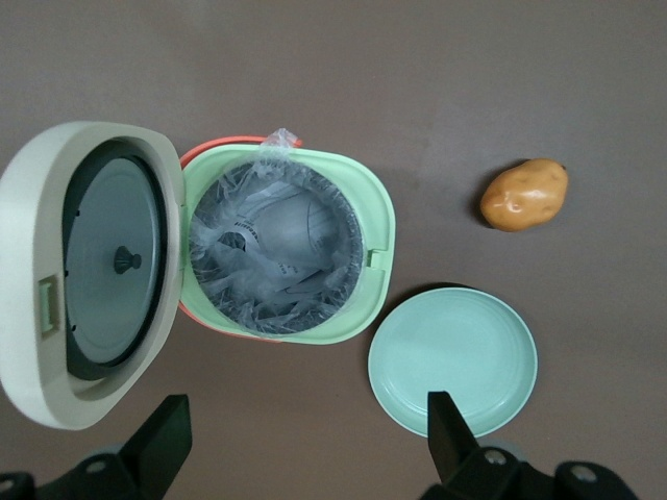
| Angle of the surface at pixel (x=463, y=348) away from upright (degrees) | 88° |
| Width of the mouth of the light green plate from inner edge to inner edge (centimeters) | 19 cm |
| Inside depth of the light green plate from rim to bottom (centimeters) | 2 cm |
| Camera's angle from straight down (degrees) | 12° |
